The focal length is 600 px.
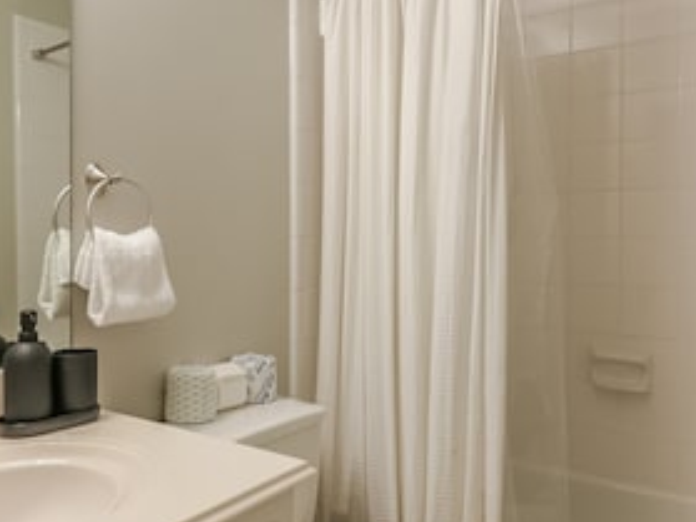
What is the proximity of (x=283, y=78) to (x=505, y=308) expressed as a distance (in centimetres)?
84

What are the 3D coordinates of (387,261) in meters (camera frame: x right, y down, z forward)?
(0.09, 0.00, 1.56)

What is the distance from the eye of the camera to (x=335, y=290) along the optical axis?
5.42 ft

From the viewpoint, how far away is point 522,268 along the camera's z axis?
1578 millimetres

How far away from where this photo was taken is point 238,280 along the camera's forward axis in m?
1.49

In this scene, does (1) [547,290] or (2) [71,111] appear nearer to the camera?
(2) [71,111]

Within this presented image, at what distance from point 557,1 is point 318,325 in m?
1.42

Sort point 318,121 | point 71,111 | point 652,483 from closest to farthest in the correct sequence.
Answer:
1. point 71,111
2. point 318,121
3. point 652,483

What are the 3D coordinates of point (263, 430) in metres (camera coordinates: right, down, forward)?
(-0.19, 0.36, 1.26)

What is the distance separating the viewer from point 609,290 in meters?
2.11

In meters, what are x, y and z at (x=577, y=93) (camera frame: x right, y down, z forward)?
(0.77, -0.57, 2.12)

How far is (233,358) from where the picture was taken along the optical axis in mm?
1461

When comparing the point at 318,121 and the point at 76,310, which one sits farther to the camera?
the point at 318,121

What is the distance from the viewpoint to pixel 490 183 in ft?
4.76

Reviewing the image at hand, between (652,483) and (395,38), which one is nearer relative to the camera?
(395,38)

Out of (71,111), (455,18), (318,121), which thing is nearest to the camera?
(71,111)

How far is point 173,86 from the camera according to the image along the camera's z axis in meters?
1.30

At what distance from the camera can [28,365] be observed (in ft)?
3.10

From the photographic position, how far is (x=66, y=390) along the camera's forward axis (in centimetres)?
100

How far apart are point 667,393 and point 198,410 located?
1534 millimetres

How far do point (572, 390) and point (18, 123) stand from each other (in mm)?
1909

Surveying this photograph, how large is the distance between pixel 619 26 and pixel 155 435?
6.32ft

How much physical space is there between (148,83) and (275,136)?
425 mm
